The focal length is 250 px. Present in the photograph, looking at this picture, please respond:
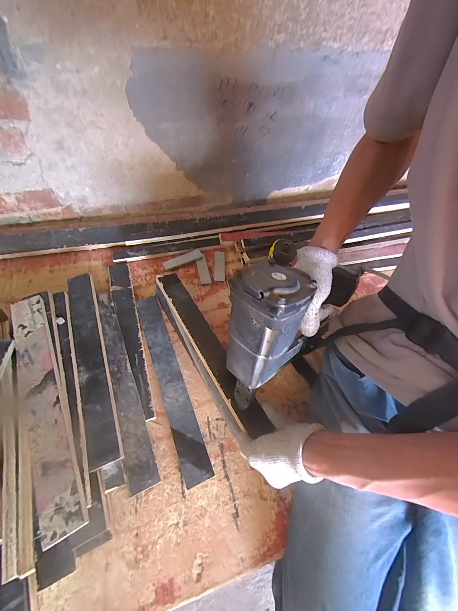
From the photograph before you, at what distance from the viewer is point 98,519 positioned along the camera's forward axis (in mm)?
340

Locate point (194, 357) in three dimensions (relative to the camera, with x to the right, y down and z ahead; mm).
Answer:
(-67, 101, 481)

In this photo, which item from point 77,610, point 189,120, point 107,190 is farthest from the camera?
point 107,190

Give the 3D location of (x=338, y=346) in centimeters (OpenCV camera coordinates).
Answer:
(18.1, 6.8, 40.6)

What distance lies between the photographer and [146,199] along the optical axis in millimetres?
709

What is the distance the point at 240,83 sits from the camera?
1.822 feet

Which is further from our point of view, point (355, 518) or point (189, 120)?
point (189, 120)

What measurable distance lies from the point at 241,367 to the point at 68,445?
0.258 m

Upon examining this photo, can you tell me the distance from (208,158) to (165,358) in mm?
553

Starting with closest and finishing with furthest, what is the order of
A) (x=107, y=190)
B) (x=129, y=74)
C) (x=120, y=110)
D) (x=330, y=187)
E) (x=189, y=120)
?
(x=129, y=74) < (x=120, y=110) < (x=189, y=120) < (x=107, y=190) < (x=330, y=187)

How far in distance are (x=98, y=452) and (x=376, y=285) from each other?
2.416 feet

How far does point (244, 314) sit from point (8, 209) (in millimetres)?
705

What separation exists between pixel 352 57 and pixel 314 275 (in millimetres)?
663

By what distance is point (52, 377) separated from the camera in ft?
1.224

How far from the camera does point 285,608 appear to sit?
32.5cm

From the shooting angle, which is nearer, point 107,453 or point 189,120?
point 107,453

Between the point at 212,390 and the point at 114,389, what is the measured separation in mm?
167

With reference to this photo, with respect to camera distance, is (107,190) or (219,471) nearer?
(219,471)

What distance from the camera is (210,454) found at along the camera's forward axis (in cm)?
42.3

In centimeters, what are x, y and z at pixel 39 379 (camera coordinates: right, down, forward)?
(-28.6, 11.2, 37.1)

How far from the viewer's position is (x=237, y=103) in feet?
1.949

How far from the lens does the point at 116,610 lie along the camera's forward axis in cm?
32.0

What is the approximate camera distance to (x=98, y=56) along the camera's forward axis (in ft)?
1.331
